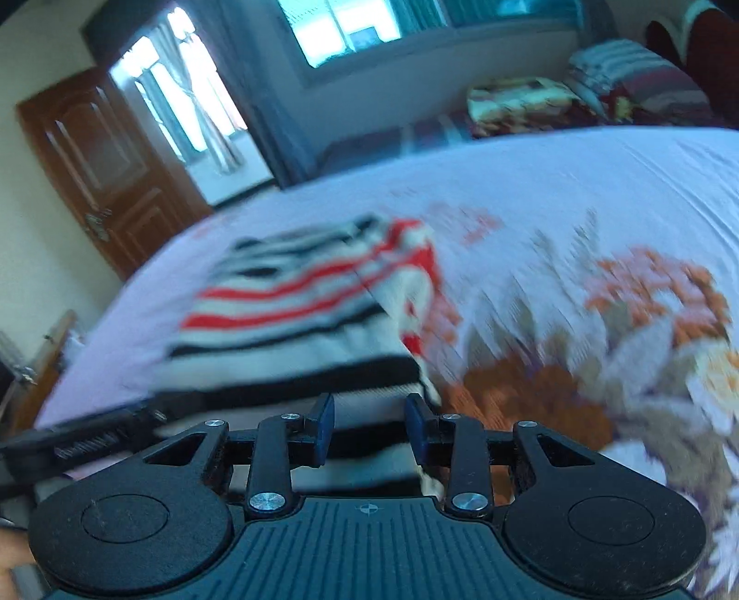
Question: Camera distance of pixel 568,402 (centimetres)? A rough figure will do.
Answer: 17 centimetres

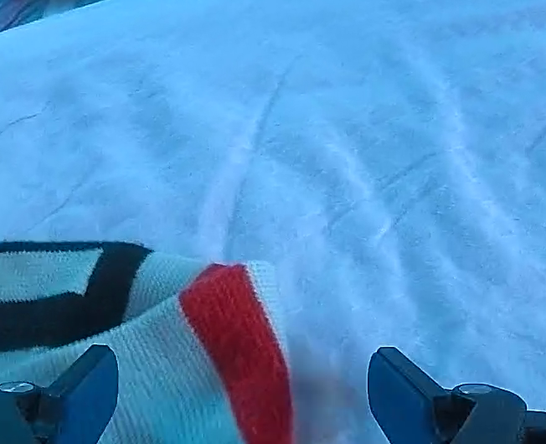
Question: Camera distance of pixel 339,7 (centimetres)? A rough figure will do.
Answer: 29 centimetres

